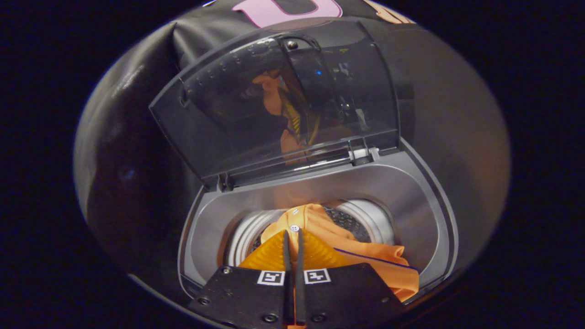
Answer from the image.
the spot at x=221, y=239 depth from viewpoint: 23.8 centimetres
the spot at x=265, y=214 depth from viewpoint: 28.1 centimetres
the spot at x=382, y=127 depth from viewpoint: 17.6 centimetres
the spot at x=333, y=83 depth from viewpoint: 13.7 centimetres
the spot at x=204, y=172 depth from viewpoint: 26.3 centimetres
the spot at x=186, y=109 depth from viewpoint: 15.4 centimetres
